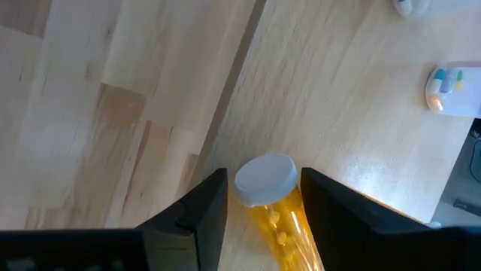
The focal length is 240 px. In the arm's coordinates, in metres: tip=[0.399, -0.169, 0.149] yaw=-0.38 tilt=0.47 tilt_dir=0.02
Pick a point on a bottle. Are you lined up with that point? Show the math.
Bottle: at (266, 177)
Spot straight below the gripper: (268, 177)
Error right in the image ≈ -0.006 m
Error up in the image ≈ 0.003 m
Image right, in the arm's axes = (cos(yaw), sin(yaw)) = (cos(-0.38), sin(-0.38)) = (0.929, -0.371)
Image up, in the arm's axes = (-sin(yaw), cos(yaw)) = (0.371, 0.929)
Move = error right · image right + error up · image up = -0.006 · (0.929, -0.371) + 0.003 · (0.371, 0.929) = (-0.004, 0.005) m
Goal = tip + move = (0.399, -0.169) + (-0.004, 0.005) = (0.395, -0.164) m
Distance to move = √((-0.004)² + 0.005²) = 0.006 m
Lined up (within 0.02 m)? 0.006 < 0.02, so yes
